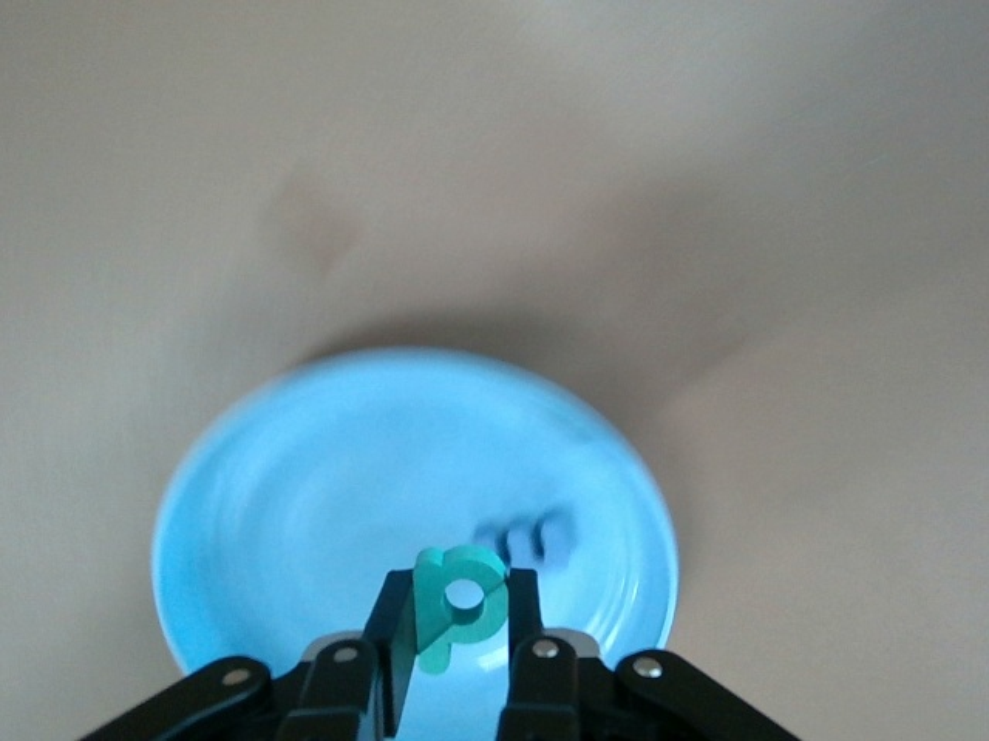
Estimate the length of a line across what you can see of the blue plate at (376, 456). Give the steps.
Physical size ~ 18.0 cm
Edges: (160, 516), (662, 502)
Size in pixels = sqrt((662 - 160)**2 + (516 - 502)**2) = 502 px
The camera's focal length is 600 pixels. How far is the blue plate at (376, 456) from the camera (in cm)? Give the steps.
Distance = focal length * physical size / size in pixels = 600 * 18.0 / 502 = 21.5 cm
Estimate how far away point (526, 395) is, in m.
0.207
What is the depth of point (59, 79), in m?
0.187
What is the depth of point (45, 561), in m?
0.243
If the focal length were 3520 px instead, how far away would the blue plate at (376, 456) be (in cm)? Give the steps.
Distance = focal length * physical size / size in pixels = 3520 * 18.0 / 502 = 126.2 cm
